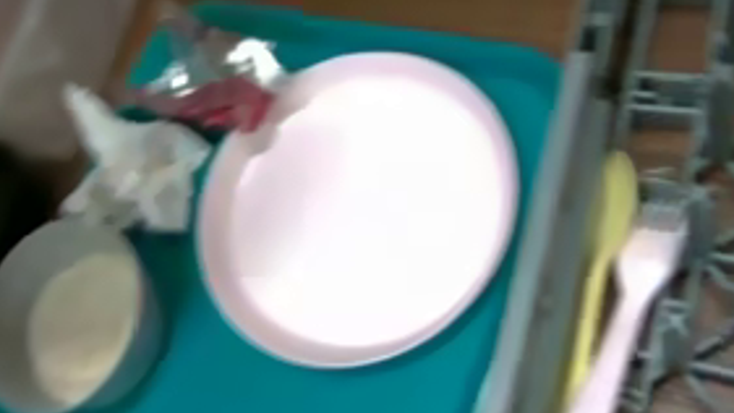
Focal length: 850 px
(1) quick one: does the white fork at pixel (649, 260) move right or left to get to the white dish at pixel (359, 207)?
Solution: left
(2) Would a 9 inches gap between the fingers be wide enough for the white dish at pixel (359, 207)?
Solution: yes
